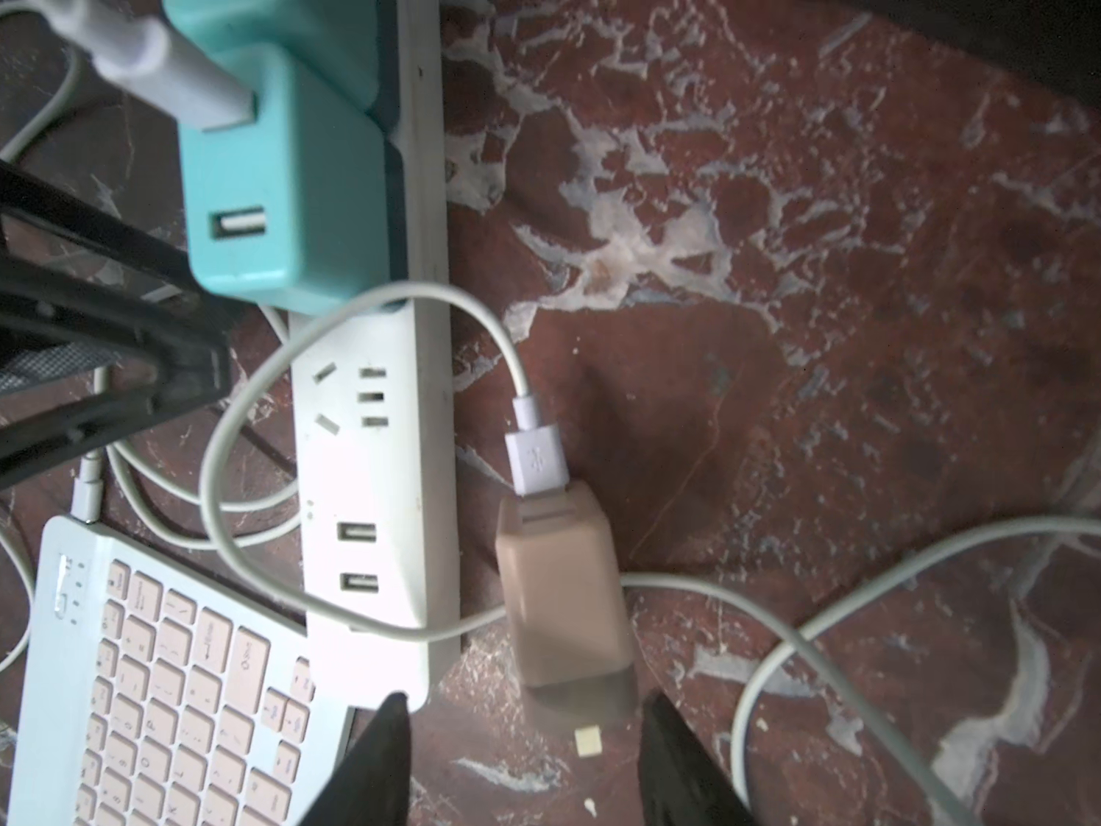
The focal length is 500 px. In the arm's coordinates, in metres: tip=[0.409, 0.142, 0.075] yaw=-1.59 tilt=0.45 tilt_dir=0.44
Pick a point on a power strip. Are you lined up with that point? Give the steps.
Power strip: at (374, 431)
Going straight down, the gripper lands at: (536, 684)
Error right in the picture ≈ -0.051 m
Error up in the picture ≈ 0.048 m
Picture right, in the arm's axes = (cos(yaw), sin(yaw)) = (cos(-1.59), sin(-1.59)) = (-0.019, -1.000)
Picture up, in the arm's axes = (-sin(yaw), cos(yaw)) = (1.000, -0.019)
Move = error right × picture right + error up × picture up = -0.051 × (-0.019, -1.000) + 0.048 × (1.000, -0.019) = (0.049, 0.050) m
New position = tip + move = (0.409, 0.142) + (0.049, 0.050) = (0.458, 0.192) m
Distance to move = √(0.049² + 0.050²) = 0.070 m
Lined up (within 0.02 m)? 0.070 ≥ 0.02, so no
